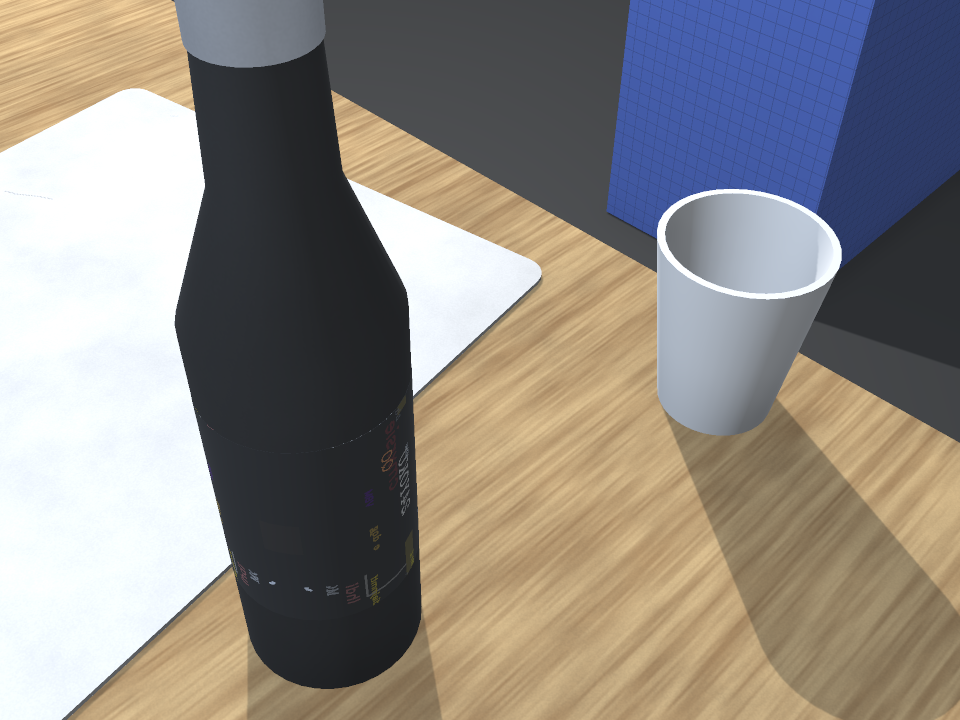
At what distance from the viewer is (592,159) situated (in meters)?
2.010

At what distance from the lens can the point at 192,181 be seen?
1.839 ft

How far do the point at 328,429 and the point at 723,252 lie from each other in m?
0.224

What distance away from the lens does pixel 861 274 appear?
1.769 m

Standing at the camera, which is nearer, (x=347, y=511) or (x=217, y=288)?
(x=217, y=288)

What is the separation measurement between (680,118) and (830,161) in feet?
0.841

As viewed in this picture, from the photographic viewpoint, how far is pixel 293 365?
25.5 cm

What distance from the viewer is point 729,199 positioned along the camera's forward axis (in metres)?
0.422

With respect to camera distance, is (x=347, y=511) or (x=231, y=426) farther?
(x=347, y=511)

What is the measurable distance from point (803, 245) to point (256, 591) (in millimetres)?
242

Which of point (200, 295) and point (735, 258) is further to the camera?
point (735, 258)

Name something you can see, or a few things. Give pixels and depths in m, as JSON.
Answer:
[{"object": "cup", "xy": [726, 329], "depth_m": 0.389}]

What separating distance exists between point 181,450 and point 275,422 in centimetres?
17.3

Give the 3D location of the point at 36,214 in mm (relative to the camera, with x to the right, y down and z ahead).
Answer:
(-221, -73, 538)

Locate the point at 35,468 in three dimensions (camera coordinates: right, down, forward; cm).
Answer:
(-17.2, 4.2, 41.7)

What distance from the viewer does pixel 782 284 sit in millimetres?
431

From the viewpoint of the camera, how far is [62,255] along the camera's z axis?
1.686 ft

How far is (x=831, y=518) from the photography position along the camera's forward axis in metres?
0.406
